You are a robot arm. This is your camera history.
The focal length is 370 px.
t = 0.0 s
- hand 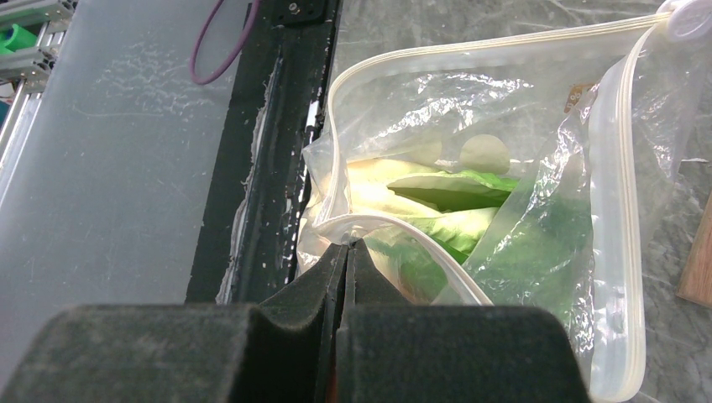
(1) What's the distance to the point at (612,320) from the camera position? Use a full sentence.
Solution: Relative to the camera, the point at (612,320) sits at a depth of 10.9cm.
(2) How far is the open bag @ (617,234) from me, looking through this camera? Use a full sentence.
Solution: The z-distance from the camera to the open bag @ (617,234) is 11.0cm.
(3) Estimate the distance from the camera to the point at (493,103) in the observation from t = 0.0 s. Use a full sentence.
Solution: The distance between the lens and the point at (493,103) in the observation from t = 0.0 s is 18.2cm.
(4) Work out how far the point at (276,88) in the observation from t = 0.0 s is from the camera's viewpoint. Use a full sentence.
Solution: The photo places the point at (276,88) in the observation from t = 0.0 s at a depth of 41.5cm.
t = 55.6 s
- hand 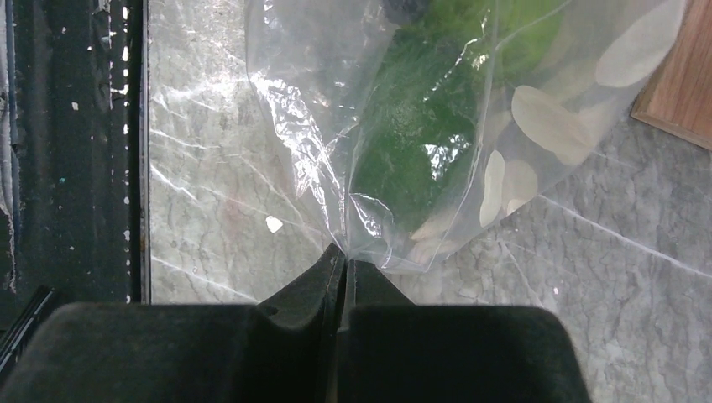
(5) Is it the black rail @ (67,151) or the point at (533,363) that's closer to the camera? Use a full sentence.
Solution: Comparing how far the black rail @ (67,151) and the point at (533,363) are from the camera, the nearer is the point at (533,363).
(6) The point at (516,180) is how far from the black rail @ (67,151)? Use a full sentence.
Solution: Between the black rail @ (67,151) and the point at (516,180), the distance is 26.3cm.
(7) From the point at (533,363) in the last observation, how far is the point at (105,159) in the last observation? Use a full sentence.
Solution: The distance from the point at (533,363) in the last observation to the point at (105,159) in the last observation is 24.3cm.
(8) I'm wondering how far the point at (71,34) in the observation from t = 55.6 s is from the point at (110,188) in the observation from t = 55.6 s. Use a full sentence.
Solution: The straight-line distance between the point at (110,188) in the observation from t = 55.6 s and the point at (71,34) in the observation from t = 55.6 s is 8.8cm.
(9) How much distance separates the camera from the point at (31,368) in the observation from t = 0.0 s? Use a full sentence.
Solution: The distance from the camera to the point at (31,368) in the observation from t = 0.0 s is 3.0cm.
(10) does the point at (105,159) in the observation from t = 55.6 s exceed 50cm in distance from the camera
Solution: nope
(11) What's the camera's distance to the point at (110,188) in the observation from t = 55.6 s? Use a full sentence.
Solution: The z-distance from the camera to the point at (110,188) in the observation from t = 55.6 s is 20.9cm.
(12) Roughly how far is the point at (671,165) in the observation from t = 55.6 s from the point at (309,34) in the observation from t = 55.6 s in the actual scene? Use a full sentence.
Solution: Measured point to point, the point at (671,165) in the observation from t = 55.6 s and the point at (309,34) in the observation from t = 55.6 s are 23.8cm apart.
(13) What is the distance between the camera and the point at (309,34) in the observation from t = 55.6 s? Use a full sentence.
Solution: The distance from the camera to the point at (309,34) in the observation from t = 55.6 s is 20.1cm.
